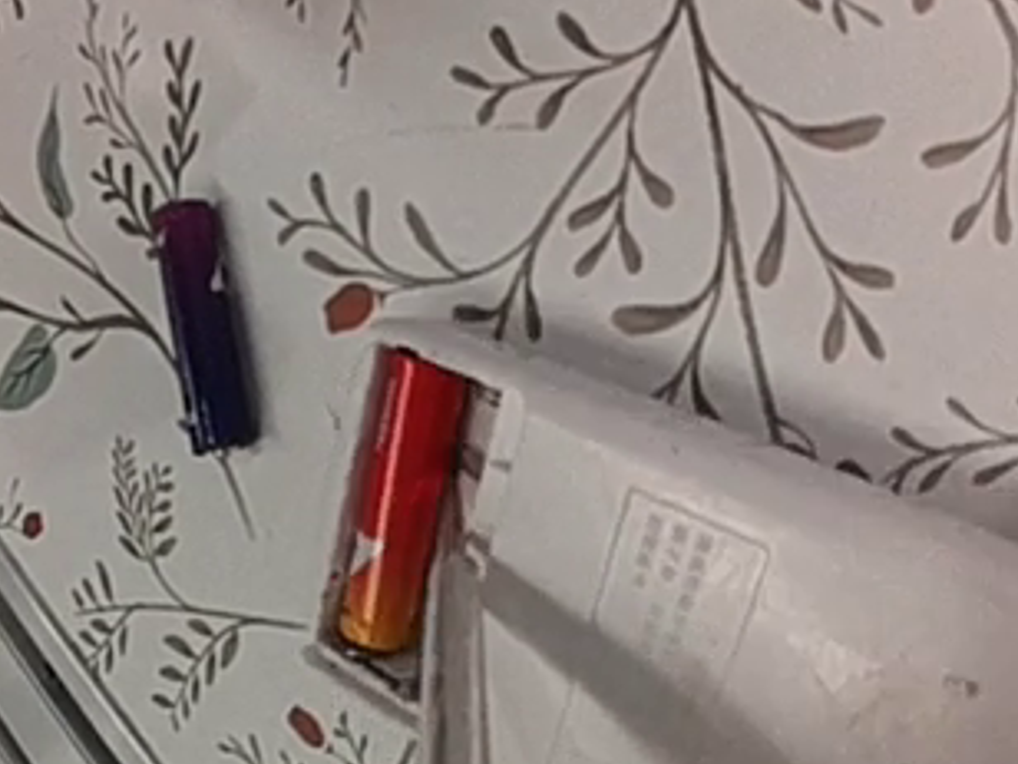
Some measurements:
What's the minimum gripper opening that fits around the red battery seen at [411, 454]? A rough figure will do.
1 cm
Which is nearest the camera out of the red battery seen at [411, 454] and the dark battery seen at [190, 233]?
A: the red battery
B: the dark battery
A
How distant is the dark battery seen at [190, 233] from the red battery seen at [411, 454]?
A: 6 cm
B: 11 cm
A
